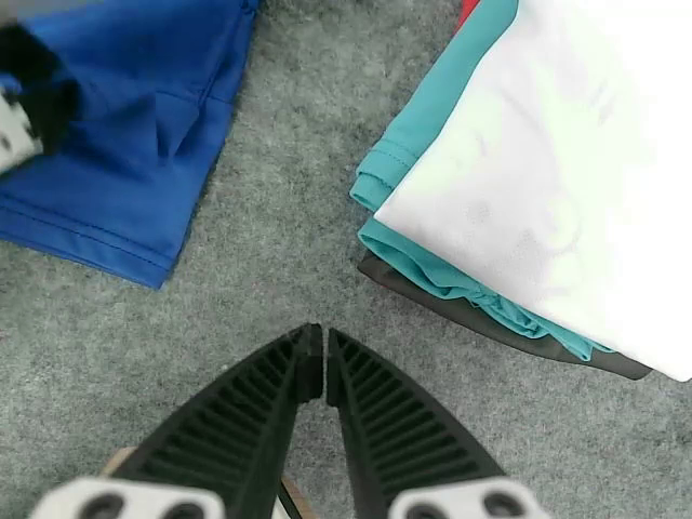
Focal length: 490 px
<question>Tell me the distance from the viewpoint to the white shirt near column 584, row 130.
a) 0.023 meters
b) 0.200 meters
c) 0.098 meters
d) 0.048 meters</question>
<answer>b) 0.200 meters</answer>
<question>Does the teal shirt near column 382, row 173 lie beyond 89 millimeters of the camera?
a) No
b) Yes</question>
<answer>b) Yes</answer>
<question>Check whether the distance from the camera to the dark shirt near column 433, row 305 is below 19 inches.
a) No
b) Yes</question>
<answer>b) Yes</answer>
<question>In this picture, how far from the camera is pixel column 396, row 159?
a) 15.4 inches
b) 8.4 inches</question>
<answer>b) 8.4 inches</answer>
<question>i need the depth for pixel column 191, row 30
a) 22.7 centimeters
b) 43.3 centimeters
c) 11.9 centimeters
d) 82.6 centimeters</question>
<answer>a) 22.7 centimeters</answer>
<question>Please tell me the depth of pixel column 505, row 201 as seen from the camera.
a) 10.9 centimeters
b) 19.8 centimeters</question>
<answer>b) 19.8 centimeters</answer>
